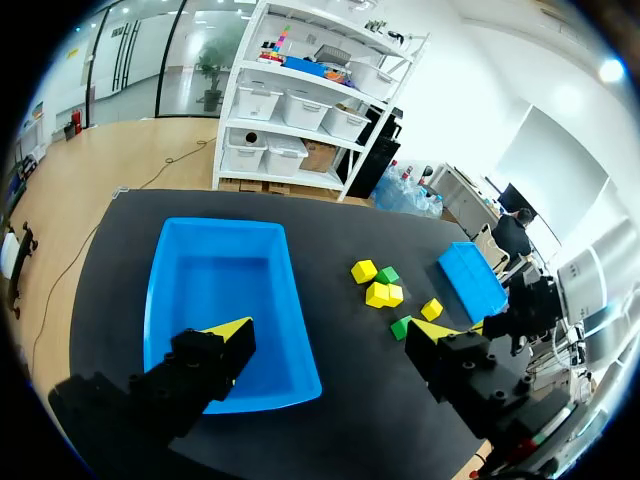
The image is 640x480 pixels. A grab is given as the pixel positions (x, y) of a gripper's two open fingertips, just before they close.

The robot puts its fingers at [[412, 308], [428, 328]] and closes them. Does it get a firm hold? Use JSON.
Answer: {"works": false, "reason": "misses"}

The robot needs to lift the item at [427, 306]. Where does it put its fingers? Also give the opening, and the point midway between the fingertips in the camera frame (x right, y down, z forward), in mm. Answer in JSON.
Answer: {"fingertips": [[420, 303], [436, 319]], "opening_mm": 54, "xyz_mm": [205, 139, 388]}

